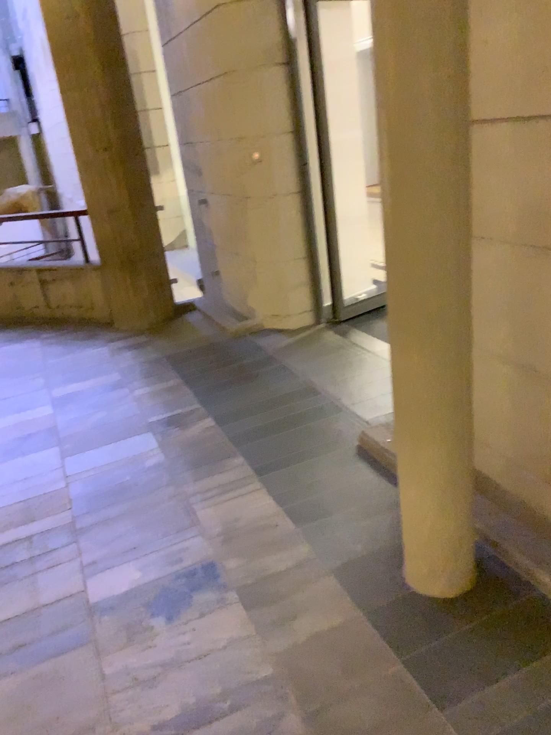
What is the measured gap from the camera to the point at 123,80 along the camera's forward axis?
4391 millimetres

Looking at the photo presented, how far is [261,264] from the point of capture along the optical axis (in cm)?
438

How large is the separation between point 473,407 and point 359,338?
70.4 inches

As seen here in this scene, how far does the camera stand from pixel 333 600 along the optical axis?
190 centimetres

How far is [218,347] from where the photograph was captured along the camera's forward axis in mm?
4242

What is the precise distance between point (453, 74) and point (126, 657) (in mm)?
1770

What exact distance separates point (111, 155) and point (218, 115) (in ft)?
2.73

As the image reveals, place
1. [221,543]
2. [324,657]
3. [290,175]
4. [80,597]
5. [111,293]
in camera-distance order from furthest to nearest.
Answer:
[111,293] → [290,175] → [221,543] → [80,597] → [324,657]

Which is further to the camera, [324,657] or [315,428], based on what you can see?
[315,428]

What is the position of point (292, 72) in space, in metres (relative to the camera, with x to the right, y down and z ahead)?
(0.12, -1.82, 3.88)

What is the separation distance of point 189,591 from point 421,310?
1.20m

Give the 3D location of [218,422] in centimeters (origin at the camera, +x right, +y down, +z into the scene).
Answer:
(-29, 32, 314)

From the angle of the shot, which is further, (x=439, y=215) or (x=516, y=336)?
(x=516, y=336)

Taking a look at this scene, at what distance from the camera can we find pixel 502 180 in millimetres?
1946

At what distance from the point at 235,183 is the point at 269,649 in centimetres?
324

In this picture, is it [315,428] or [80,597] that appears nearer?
[80,597]

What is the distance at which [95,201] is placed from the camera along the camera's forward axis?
4.59 metres

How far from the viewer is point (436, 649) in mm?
1675

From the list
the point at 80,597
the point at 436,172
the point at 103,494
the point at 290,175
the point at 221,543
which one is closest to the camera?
the point at 436,172

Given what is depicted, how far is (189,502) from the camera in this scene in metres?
2.51

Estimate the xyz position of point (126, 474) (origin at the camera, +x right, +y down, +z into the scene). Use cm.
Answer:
(-68, 52, 279)

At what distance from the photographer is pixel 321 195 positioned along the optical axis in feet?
13.6

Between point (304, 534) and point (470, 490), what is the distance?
640 millimetres
